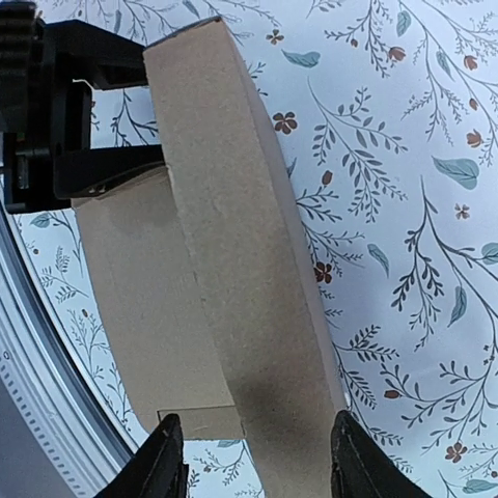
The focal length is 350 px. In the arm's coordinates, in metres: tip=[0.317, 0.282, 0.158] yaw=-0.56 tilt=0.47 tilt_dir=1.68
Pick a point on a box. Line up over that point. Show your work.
Box: at (199, 261)
Spot straight below the gripper: (277, 393)
Offset right in the picture ≈ -0.026 m
Offset up in the picture ≈ 0.046 m
Picture right, in the arm's axes = (cos(yaw), sin(yaw)) = (cos(-0.56), sin(-0.56)) = (0.847, -0.531)
Picture up, in the arm's axes = (-sin(yaw), cos(yaw)) = (0.531, 0.847)
Move = offset right × picture right + offset up × picture up = -0.026 × (0.847, -0.531) + 0.046 × (0.531, 0.847) = (0.002, 0.053) m
Target = tip + move = (0.317, 0.282) + (0.002, 0.053) = (0.319, 0.335) m
Distance to move = √(0.002² + 0.053²) = 0.053 m
Lined up to begin with (within 0.02 m)? 0.053 ≥ 0.02, so no
